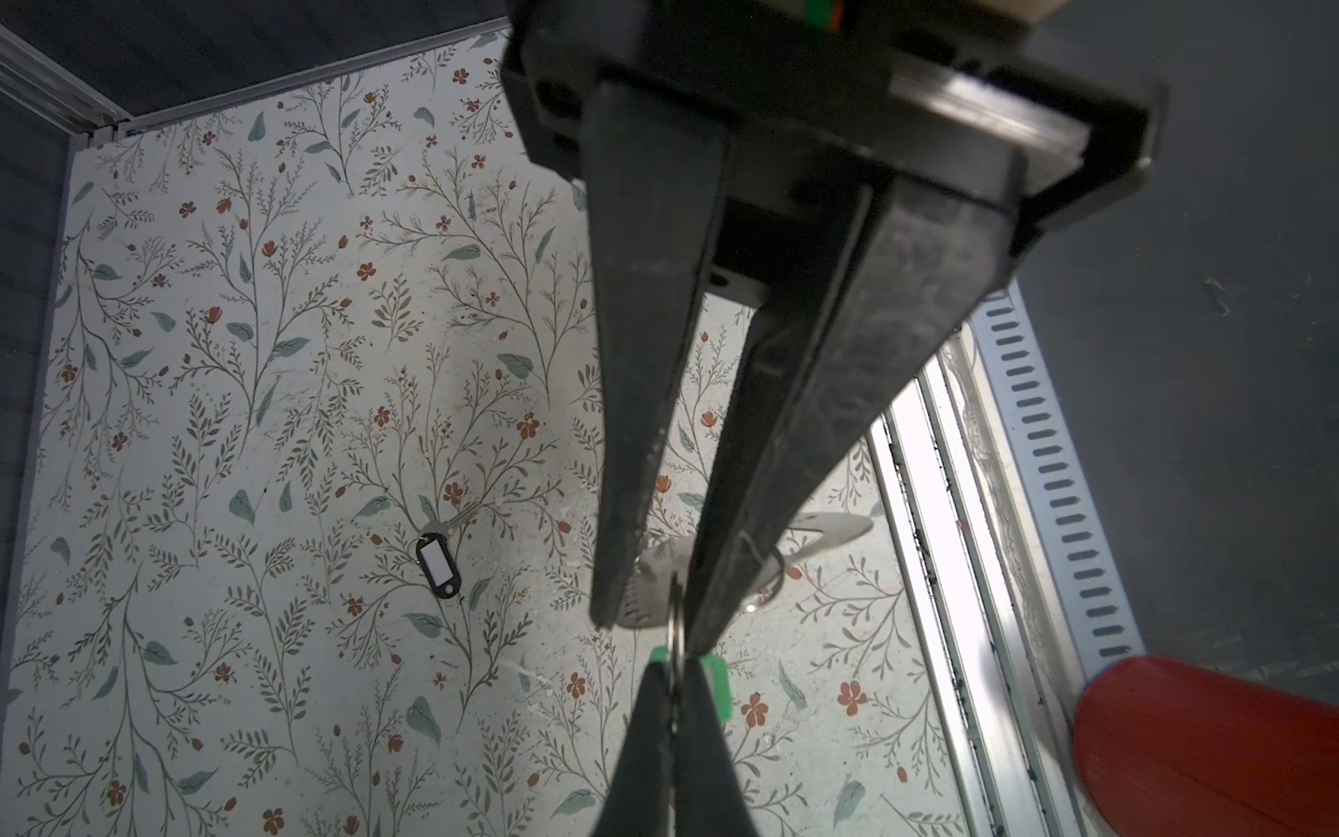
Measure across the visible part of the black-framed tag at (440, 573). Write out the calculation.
Physical size ≈ 4.9 cm
Opposite edges: (424, 534), (451, 597)
Size in the image = sqrt((451 - 424)^2 + (597 - 534)^2) = 69 px
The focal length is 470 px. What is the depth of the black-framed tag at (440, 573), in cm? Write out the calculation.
Distance = focal length * physical size / size in the image = 470 * 4.9 / 69 = 33.4 cm
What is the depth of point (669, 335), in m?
0.069
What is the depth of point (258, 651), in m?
0.362
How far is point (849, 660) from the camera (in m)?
0.313
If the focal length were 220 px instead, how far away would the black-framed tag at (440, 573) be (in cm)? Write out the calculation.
Distance = focal length * physical size / size in the image = 220 * 4.9 / 69 = 15.6 cm
